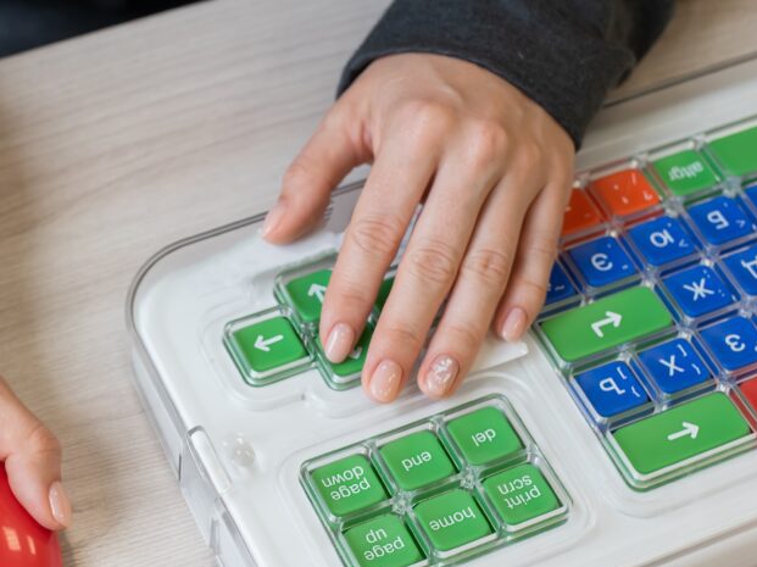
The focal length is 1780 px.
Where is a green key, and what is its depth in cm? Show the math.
Pixel: (606, 323)
Edge pixels: (549, 340), (664, 306)
Apparent size = √((664 - 549)² + (340 - 306)²) = 120 px
Physical size ≈ 4.1 cm
Depth = focal length · physical size / apparent size = 1780 · 4.1 / 120 = 60.8 cm
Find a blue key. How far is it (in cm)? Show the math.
Pixel: (612, 388)
Edge pixels: (574, 377), (649, 399)
Apparent size = √((649 - 574)² + (399 - 377)²) = 78 px
Physical size ≈ 2.5 cm
Depth = focal length · physical size / apparent size = 1780 · 2.5 / 78 = 57.1 cm
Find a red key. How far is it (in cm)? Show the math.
Pixel: (624, 193)
Edge pixels: (589, 188), (658, 196)
Apparent size = √((658 - 589)² + (196 - 188)²) = 69 px
Physical size ≈ 2.4 cm
Depth = focal length · physical size / apparent size = 1780 · 2.4 / 69 = 61.9 cm
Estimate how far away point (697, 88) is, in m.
0.657
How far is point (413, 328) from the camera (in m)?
0.595
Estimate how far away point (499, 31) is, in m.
0.648
